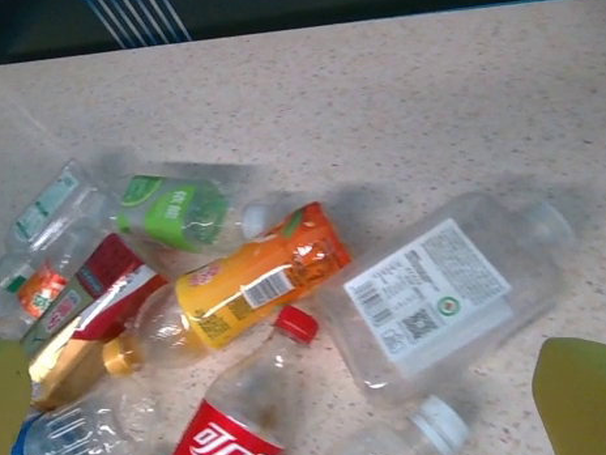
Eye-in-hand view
If you scatter-plot the objects' pixel coordinates on matplotlib's default y-up axes without inverting them, which of the bottle located at (434, 297) or the white cap located at (440, 424) is plotted higher?
[A] the bottle [B] the white cap
[B] the white cap
With the gripper at the image centre, which of its sides is more likely to bump the bottle located at (434, 297), right or left?
[A] left [B] right
[B] right
If a tool sits on the right side of the white cap located at (440, 424) in the camera's view and pushes it sideways, will the white cap located at (440, 424) move away from the gripper?
[A] no [B] yes
[A] no
